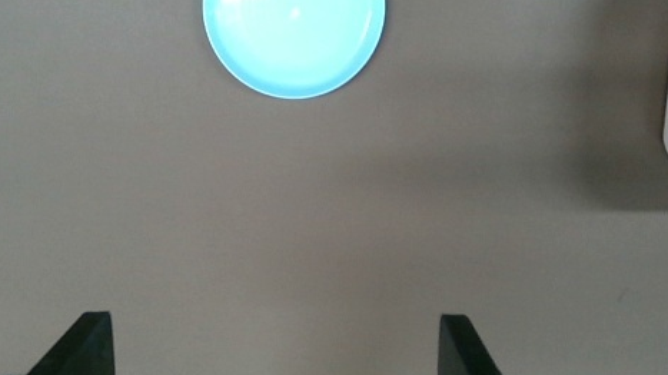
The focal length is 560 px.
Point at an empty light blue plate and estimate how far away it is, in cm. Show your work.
Position in the image: (295, 5)
Endpoints: (202, 5), (385, 5)
Size in pixels = 385 - 202 = 183 px
Actual size ≈ 18.7 cm
Distance from the camera = focal length * actual size / size in pixels = 560 * 18.7 / 183 = 57.2 cm
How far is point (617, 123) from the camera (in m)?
0.603
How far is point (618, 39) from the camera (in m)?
0.585
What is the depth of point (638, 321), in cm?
65.1
